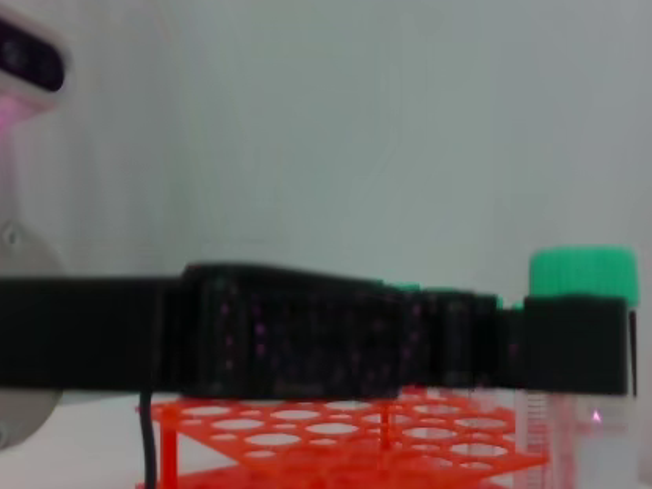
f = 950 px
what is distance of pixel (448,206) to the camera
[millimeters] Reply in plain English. Relative to the camera, pixel (448,206) sits at a depth of 702 mm.
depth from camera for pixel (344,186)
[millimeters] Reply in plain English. From the lens, pixel (344,186) is about 779 mm away.
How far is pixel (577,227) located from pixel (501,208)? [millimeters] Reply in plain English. The vector from pixel (577,227) to pixel (501,208) has a length of 60 mm.
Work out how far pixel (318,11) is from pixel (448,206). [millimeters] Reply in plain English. Pixel (318,11) and pixel (448,206) are 211 mm apart.
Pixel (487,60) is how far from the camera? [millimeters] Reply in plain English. The range from the camera to pixel (487,60) is 666 mm.
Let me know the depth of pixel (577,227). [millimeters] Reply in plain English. The distance from the camera to pixel (577,227) is 628 mm.
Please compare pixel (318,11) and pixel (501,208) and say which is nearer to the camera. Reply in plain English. Comparing pixel (318,11) and pixel (501,208), the smaller distance from the camera belongs to pixel (501,208).
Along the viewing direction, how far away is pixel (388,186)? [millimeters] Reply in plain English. Relative to the camera, pixel (388,186) sits at a depth of 744 mm.
